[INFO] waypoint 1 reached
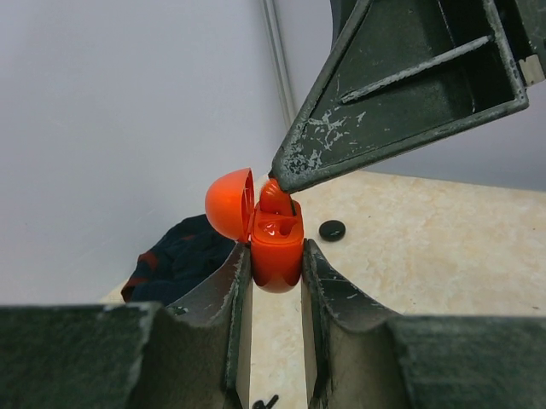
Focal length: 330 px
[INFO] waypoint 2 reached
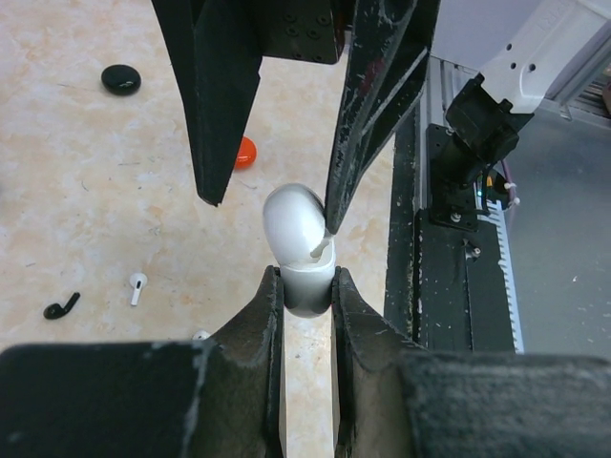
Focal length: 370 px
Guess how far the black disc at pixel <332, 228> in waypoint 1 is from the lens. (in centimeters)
60.9
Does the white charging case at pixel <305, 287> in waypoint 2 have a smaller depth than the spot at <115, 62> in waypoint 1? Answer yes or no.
yes
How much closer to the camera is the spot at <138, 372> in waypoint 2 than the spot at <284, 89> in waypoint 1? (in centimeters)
84.8
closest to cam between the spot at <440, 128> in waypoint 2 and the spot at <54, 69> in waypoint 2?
spot at <54, 69> in waypoint 2
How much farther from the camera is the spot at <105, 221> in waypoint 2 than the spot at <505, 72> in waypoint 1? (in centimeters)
30.1
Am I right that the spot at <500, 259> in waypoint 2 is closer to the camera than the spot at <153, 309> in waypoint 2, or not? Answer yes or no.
no
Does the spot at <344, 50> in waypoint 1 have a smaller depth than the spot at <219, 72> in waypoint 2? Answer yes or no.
yes
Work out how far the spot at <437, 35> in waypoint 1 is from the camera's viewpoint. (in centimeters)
11.2
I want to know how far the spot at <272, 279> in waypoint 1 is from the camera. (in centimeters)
12.2
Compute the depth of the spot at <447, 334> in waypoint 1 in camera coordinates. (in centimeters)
3.3
